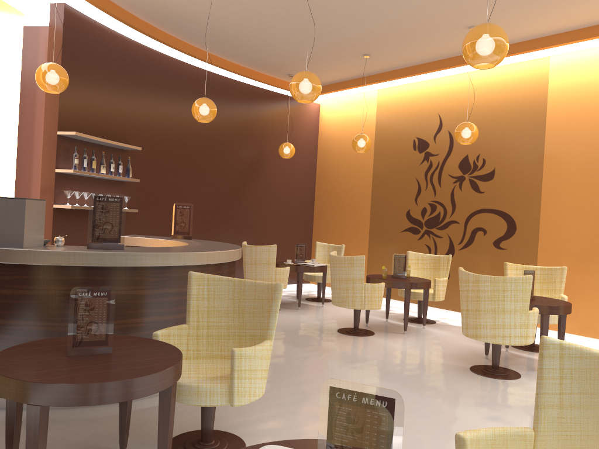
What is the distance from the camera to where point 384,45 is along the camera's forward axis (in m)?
7.52

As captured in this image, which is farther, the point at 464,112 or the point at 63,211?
the point at 464,112

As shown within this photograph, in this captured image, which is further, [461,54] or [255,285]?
[461,54]

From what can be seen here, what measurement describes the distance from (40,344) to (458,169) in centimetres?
690

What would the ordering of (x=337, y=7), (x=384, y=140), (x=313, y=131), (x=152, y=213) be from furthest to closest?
(x=313, y=131) > (x=384, y=140) > (x=152, y=213) > (x=337, y=7)

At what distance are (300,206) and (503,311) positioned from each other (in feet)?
19.8

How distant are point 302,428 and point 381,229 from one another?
617 centimetres

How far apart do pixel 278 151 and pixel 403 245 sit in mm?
2766

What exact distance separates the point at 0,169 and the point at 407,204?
6.09m

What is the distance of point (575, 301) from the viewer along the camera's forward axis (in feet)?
22.5

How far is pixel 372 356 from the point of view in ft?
18.0

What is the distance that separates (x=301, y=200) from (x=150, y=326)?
6820mm

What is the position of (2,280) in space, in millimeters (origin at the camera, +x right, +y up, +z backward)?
(-1988, -378, -3474)

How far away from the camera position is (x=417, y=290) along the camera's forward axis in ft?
24.9

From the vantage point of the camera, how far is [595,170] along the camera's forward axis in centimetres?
672

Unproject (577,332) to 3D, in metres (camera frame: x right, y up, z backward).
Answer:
(3.64, -1.42, -6.81)

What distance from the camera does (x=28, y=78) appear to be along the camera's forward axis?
23.0 ft

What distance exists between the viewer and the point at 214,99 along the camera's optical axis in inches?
347

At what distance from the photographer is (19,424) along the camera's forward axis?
8.58 ft

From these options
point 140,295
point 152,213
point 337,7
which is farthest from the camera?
point 152,213

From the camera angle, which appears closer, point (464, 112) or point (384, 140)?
point (464, 112)

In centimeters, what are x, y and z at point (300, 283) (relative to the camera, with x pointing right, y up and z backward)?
(2, -92, -806)

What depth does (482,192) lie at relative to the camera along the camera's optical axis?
7890 millimetres
